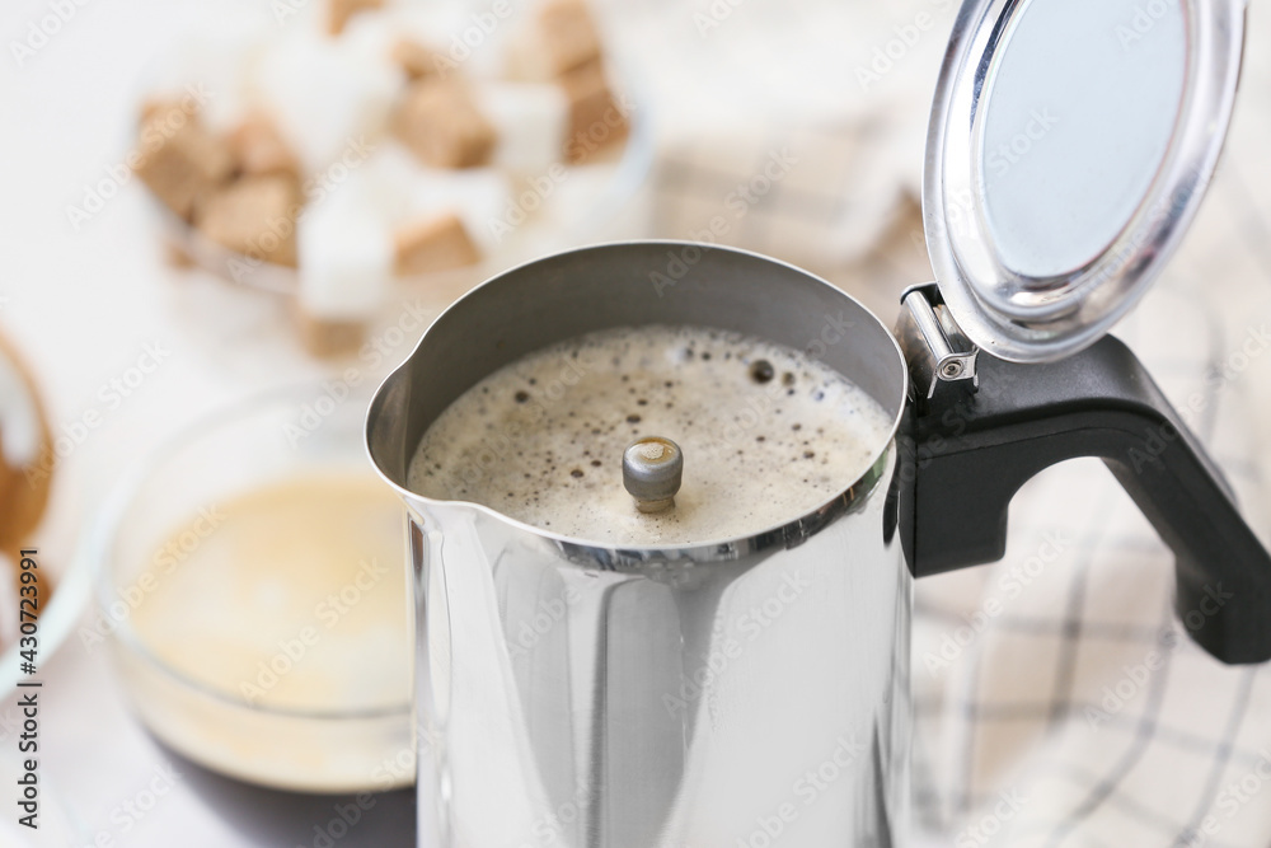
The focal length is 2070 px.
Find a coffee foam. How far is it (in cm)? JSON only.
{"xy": [664, 392], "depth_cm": 32.8}
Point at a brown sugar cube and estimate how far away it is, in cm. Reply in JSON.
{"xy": [179, 158], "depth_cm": 45.7}
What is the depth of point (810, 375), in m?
0.325
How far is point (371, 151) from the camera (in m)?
0.465
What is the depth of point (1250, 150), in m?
0.430
